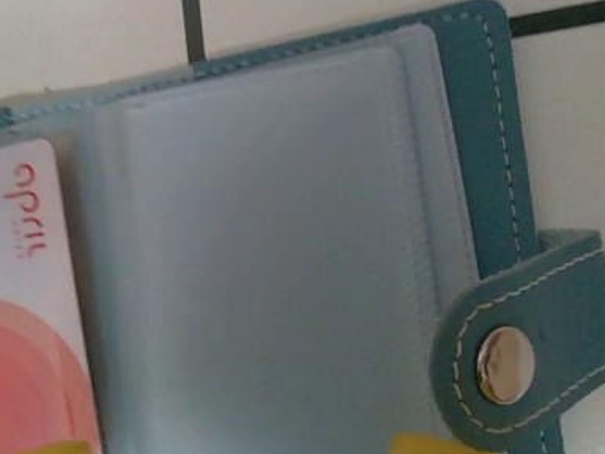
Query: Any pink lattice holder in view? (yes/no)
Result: No
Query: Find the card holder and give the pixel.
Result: (478,144)
